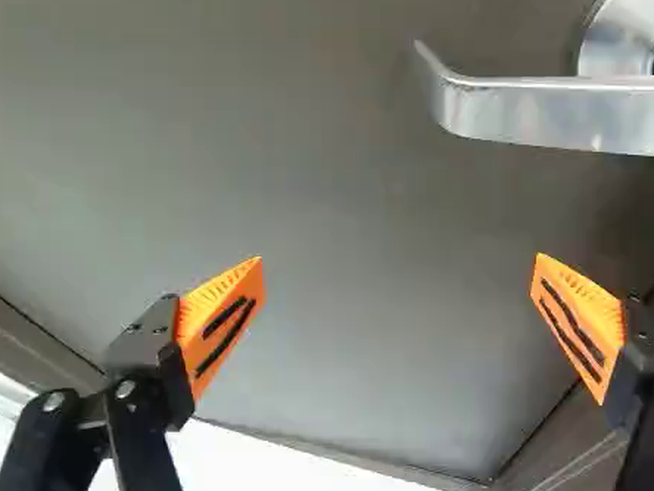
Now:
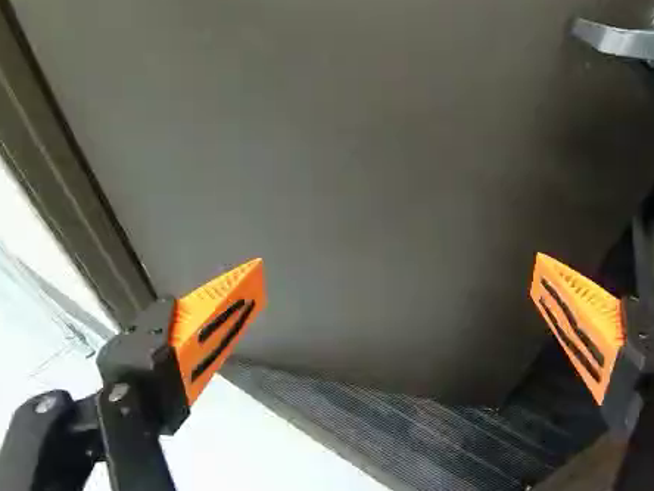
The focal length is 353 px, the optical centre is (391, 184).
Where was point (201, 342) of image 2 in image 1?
on the gripper
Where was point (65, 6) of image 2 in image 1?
out of view
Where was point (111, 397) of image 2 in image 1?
on the gripper
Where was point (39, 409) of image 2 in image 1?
on the gripper
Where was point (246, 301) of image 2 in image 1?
on the gripper
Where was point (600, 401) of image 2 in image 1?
on the gripper
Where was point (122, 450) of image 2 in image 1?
on the gripper
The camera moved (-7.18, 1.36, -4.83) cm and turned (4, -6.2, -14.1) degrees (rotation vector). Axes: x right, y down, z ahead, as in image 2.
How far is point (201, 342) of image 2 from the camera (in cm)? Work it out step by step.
In image 1: it moves with the camera, so can't triangulate
Estimated depth ≈ 13.1 cm
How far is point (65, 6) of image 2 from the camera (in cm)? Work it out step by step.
In image 1: out of view, so can't triangulate
Estimated depth ≈ 40.9 cm
